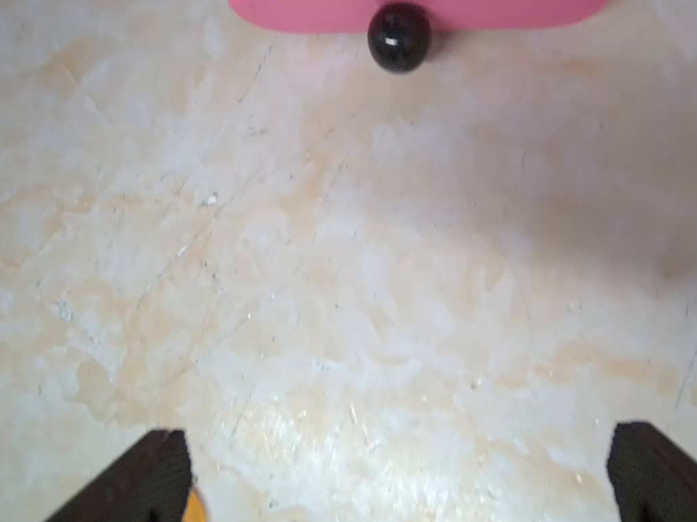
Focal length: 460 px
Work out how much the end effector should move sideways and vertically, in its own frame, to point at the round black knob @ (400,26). Move 0.3 centimetres right and 6.0 centimetres up.
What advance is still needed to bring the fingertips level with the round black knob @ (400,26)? About 16.6 centimetres along the axis.
